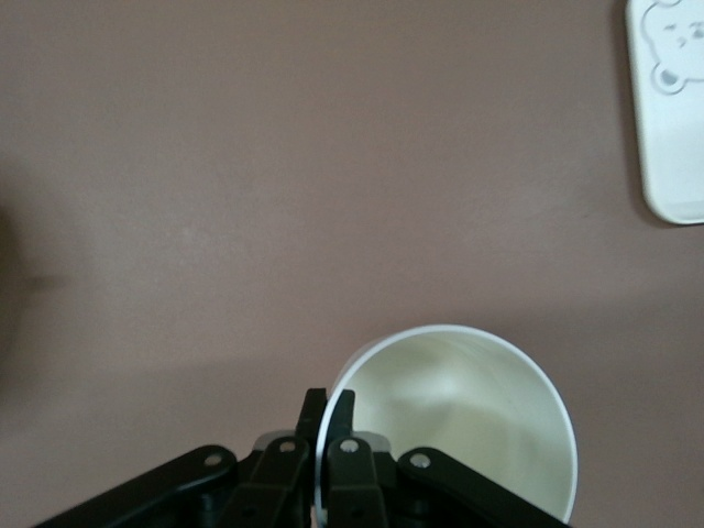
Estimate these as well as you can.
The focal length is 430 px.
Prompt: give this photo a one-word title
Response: grip

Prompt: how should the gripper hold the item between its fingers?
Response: keep a light but steady pinch on the rim so it doesn't slip or bend.

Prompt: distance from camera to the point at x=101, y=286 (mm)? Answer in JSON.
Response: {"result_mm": 349}

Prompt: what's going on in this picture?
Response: a black gripper is pinching the rim of a white cup over a plain brownish surface, with a white object with a bear face on it partly in view at the top right.

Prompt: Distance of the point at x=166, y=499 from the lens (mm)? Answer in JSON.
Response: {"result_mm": 96}

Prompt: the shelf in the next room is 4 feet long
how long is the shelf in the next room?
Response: 4 feet

